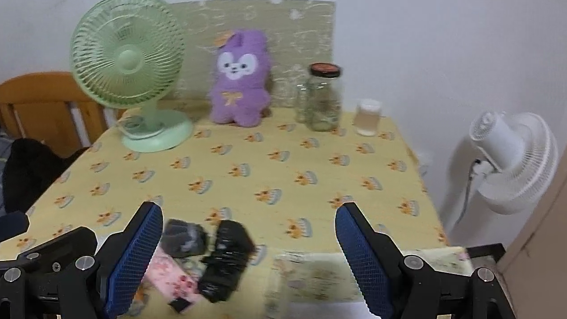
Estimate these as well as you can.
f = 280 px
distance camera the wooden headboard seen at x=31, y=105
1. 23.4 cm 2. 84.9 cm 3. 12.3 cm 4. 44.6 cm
2.
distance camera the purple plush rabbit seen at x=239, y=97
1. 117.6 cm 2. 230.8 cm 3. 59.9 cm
3.
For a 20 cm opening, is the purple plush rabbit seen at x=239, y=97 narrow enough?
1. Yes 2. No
1.
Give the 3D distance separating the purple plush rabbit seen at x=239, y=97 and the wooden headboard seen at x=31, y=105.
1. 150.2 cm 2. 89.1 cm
2.
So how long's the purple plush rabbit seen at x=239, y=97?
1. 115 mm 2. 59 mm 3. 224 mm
3.
